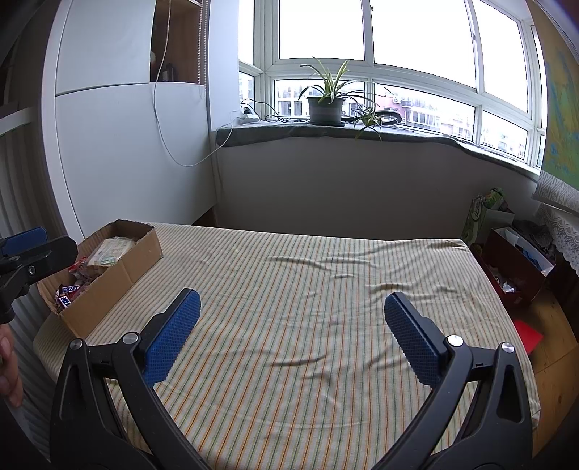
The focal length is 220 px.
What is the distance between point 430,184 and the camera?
2.299 feet

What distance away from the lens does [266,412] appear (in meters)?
0.160

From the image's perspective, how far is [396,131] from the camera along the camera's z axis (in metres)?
0.702

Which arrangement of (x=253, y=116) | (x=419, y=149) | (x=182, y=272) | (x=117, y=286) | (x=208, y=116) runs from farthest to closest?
(x=253, y=116), (x=208, y=116), (x=419, y=149), (x=182, y=272), (x=117, y=286)

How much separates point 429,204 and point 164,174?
36.73 inches

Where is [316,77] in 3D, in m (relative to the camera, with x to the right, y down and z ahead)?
(0.167, -0.989, 1.216)

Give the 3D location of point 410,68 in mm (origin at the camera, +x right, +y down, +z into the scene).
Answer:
(804, -1079, 1048)

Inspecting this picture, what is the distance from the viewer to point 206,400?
164 millimetres

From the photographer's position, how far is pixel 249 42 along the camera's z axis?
3.497ft

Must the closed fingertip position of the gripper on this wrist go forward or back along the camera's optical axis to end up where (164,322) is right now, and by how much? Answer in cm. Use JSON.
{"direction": "back", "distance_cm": 5.6}

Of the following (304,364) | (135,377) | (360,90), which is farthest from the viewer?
(360,90)

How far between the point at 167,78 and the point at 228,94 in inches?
12.09

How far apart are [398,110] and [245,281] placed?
58.77 inches

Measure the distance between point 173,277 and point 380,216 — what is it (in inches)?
28.39

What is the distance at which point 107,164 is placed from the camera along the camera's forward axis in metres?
0.374

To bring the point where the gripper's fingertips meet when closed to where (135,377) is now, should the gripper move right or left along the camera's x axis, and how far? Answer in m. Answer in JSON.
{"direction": "left", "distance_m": 0.048}

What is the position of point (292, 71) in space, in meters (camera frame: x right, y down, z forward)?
(0.015, -1.047, 1.214)

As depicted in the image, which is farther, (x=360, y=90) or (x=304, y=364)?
(x=360, y=90)

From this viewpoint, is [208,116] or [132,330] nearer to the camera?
[132,330]

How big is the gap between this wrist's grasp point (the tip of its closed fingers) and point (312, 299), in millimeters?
185

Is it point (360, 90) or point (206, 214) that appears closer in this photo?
point (206, 214)

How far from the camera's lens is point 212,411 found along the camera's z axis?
0.154 m

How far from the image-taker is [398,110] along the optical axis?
1229 mm

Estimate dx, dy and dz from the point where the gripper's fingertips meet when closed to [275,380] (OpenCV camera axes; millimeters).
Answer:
(-17, 122, 65)

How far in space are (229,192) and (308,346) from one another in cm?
77.3

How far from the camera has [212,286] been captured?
1.049ft

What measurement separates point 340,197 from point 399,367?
661 mm
